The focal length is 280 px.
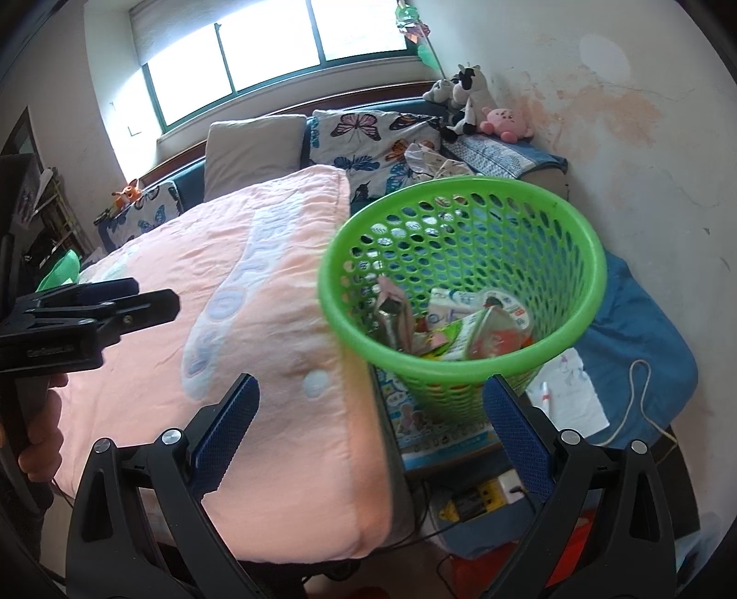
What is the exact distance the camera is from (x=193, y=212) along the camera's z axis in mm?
599

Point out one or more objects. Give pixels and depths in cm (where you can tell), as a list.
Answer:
- blue sheet (645, 349)
- paper sheet (575, 392): 41.5 cm
- green perforated basket (465, 194): 33.1 cm

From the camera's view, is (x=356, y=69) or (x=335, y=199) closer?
(x=335, y=199)

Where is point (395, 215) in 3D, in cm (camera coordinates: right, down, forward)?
(3.1, -10.3, 34.8)

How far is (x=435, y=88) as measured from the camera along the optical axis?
107.8 centimetres

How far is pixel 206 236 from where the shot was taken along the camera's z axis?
454 millimetres

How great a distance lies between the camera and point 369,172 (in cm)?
110.4

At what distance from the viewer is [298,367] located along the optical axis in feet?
0.722

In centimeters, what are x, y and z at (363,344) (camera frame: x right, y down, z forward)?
(-0.5, 3.3, 19.7)

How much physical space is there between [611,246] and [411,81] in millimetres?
1694

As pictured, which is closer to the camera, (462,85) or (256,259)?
(256,259)

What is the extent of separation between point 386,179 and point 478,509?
1.104m

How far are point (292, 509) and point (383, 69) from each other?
2.178m

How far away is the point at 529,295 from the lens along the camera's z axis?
0.347 metres

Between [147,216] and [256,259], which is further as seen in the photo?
[147,216]

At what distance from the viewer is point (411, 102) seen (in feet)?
3.746

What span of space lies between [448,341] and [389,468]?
0.135 meters

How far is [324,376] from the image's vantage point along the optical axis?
8.27 inches
